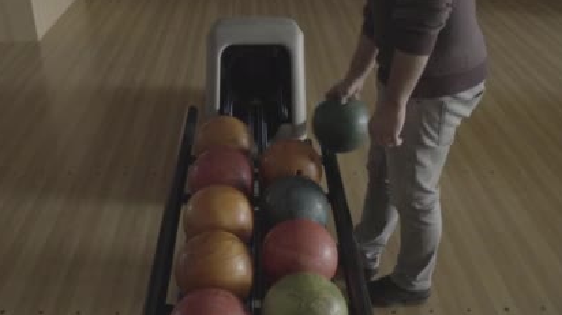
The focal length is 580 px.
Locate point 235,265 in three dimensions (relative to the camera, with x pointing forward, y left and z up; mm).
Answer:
(1015, 80, -189)

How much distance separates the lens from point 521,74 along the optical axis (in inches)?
110

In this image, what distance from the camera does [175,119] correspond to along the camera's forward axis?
230 cm

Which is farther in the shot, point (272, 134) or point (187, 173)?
point (272, 134)

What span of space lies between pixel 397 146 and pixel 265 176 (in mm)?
348

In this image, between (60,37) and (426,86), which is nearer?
(426,86)

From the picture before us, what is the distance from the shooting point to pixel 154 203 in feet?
5.89

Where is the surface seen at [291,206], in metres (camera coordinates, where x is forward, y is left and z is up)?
(1.18, -0.02, -0.10)

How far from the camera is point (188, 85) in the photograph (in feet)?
8.56

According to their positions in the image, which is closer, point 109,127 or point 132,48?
point 109,127

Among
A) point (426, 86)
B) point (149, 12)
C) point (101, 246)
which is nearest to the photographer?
point (426, 86)

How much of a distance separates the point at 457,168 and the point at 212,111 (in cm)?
86

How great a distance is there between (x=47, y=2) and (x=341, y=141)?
8.27 ft

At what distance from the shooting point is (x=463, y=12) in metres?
1.00

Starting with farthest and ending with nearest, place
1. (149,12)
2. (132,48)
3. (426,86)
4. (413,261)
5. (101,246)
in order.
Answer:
(149,12)
(132,48)
(101,246)
(413,261)
(426,86)

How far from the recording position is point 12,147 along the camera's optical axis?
2079mm

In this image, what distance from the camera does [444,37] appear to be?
1019 millimetres

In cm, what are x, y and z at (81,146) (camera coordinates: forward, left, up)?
(209, 73, 4)

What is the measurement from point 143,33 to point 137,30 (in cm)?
7

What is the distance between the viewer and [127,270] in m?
1.53

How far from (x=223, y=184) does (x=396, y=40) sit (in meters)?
0.50

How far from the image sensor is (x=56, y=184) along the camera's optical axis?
188 centimetres

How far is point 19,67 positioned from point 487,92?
2190 mm
